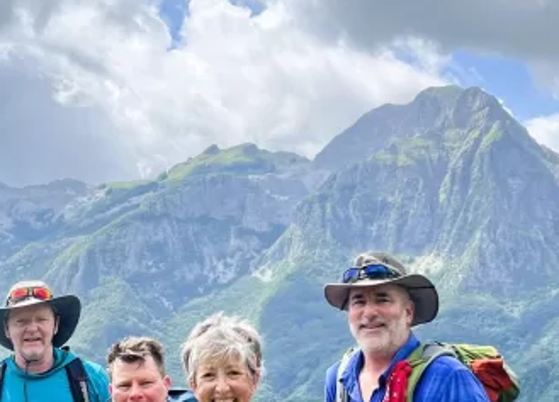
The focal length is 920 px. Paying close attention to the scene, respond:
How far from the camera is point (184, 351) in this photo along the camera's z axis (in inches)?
190

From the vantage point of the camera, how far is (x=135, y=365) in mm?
5452

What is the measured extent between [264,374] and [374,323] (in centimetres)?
96

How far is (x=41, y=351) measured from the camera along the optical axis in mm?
6862

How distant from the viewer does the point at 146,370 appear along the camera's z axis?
544 centimetres

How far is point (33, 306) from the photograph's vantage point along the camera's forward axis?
6.94 metres

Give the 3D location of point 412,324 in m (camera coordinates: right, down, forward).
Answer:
(0.79, 0.75, 5.45)

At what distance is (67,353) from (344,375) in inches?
98.3

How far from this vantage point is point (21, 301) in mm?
7034

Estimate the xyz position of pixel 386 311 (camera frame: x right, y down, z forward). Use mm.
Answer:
(617, 647, 5297)

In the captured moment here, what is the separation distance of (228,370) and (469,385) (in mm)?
1356

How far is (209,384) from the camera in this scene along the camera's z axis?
14.8 feet

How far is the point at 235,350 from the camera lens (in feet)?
15.0

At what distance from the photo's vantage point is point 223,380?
14.8 ft

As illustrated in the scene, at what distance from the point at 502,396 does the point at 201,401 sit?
187 centimetres

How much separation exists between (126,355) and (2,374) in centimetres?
181

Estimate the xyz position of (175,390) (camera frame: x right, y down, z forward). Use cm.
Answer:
(-69, 128, 604)
